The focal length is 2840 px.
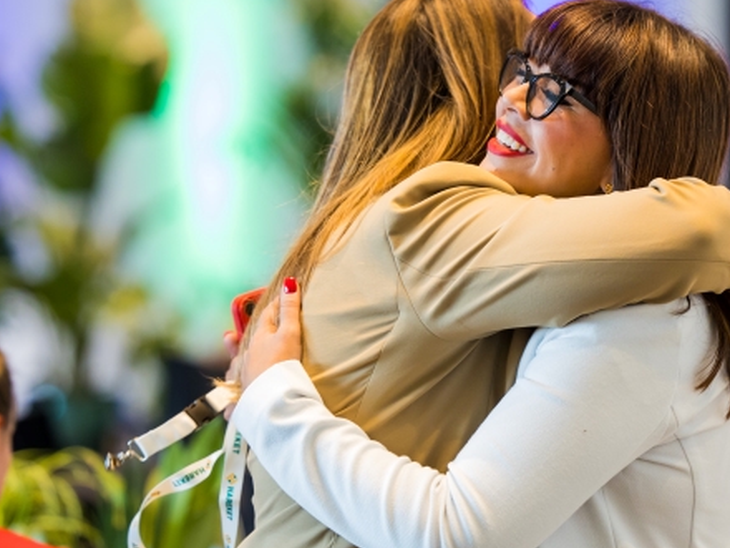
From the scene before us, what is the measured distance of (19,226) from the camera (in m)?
11.4

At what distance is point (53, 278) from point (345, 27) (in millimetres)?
1730

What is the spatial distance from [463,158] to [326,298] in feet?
1.00

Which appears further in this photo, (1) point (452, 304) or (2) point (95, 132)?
(2) point (95, 132)

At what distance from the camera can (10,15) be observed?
13625 millimetres

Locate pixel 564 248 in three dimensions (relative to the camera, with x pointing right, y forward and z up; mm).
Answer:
(176, 2500, 23)

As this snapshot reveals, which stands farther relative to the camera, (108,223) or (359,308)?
(108,223)

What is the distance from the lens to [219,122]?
1388cm

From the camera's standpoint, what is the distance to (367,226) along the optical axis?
2.72 metres

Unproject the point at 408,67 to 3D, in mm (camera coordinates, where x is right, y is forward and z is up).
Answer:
(48, 3082, 224)

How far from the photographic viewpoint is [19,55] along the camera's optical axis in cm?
1359

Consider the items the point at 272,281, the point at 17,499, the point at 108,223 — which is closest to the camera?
the point at 272,281

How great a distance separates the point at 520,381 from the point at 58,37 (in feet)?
36.3

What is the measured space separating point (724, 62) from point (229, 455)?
0.66m

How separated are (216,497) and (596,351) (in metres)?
2.27

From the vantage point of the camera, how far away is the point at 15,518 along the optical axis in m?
4.71

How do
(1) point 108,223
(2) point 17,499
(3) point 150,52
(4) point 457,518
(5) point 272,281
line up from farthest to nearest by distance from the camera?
(1) point 108,223 → (3) point 150,52 → (2) point 17,499 → (5) point 272,281 → (4) point 457,518

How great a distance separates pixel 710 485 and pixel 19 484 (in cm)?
221

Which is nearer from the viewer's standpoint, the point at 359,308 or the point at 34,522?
the point at 359,308

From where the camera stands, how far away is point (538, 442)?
251cm

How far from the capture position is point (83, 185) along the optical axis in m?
11.3

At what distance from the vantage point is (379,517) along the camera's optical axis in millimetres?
2540

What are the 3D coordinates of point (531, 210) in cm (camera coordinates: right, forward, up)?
(15, 258, 6)
